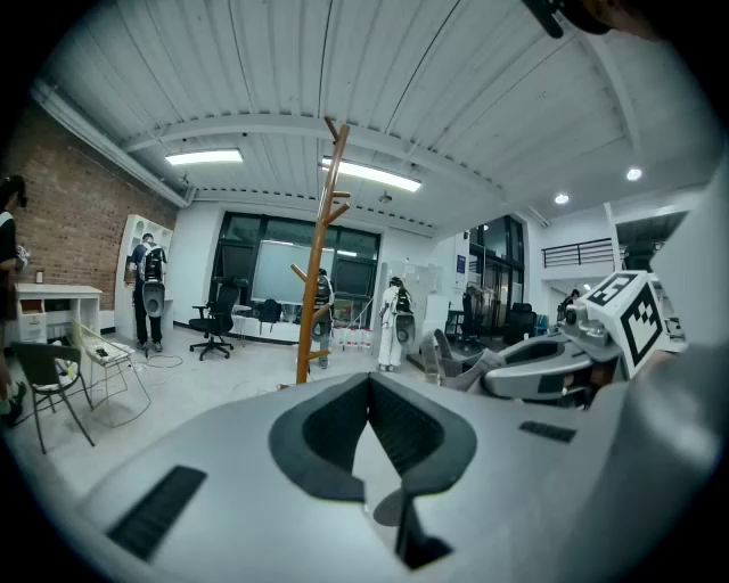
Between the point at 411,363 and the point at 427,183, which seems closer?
the point at 427,183

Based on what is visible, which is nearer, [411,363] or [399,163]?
[399,163]

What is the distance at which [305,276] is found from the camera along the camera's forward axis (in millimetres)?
465

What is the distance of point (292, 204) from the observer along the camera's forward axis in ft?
9.31

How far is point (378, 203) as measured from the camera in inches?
113.17

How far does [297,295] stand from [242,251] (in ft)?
4.79

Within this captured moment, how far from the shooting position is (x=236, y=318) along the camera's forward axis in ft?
8.55

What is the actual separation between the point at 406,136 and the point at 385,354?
2.65 m

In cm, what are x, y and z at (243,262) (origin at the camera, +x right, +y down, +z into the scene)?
(-238.7, -54.7, 298.6)

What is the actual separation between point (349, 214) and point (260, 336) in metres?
2.76

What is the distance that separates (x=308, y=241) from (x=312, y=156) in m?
1.76

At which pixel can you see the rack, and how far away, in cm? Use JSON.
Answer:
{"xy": [312, 271], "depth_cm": 44.5}

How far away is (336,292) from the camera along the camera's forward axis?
3.37 m

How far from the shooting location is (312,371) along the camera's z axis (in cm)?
205.3

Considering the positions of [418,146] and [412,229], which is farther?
[412,229]

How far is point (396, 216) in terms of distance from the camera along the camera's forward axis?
3.30m

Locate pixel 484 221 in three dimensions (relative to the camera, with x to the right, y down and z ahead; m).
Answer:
(1.990, -1.132, 2.385)

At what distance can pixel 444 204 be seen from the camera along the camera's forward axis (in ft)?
8.27
